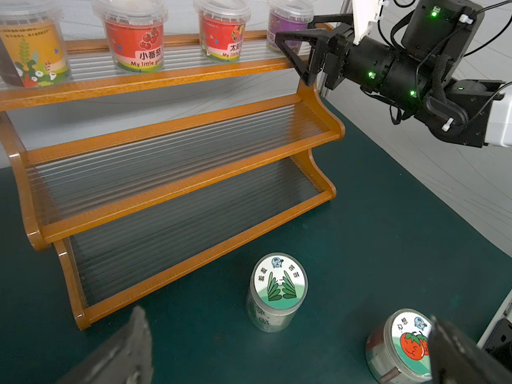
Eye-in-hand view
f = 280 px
Should the TCP slide left or right to align with the tomato jar located at column 396, row 346?
(A) right (B) left
Answer:
A
the depth at the tomato jar located at column 396, row 346?
(A) 8.3 cm (B) 38.2 cm (C) 82.0 cm (D) 17.8 cm
Answer:
B
